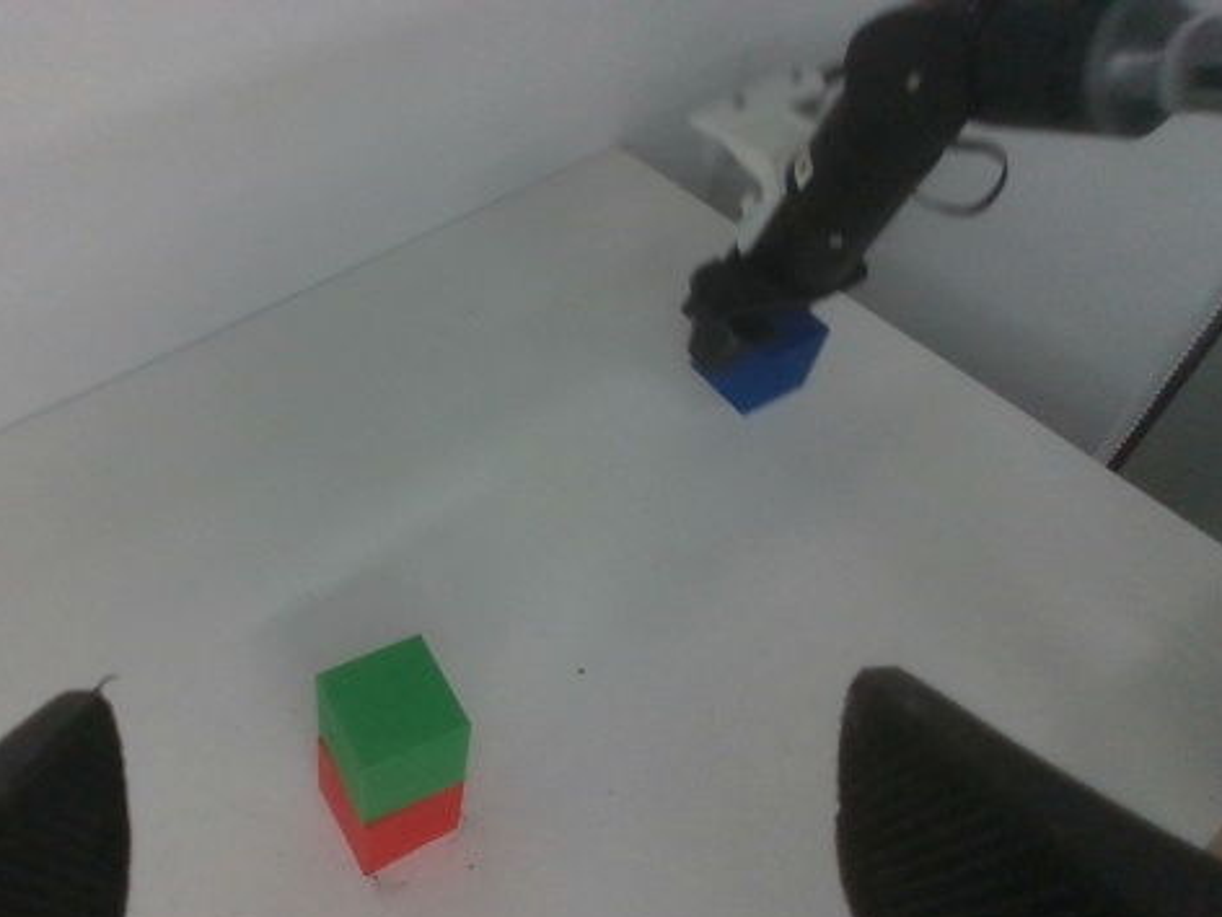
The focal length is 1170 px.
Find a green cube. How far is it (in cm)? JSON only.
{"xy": [394, 721], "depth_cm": 48.4}
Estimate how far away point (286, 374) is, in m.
0.759
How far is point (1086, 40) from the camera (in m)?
0.425
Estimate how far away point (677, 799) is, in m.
0.577
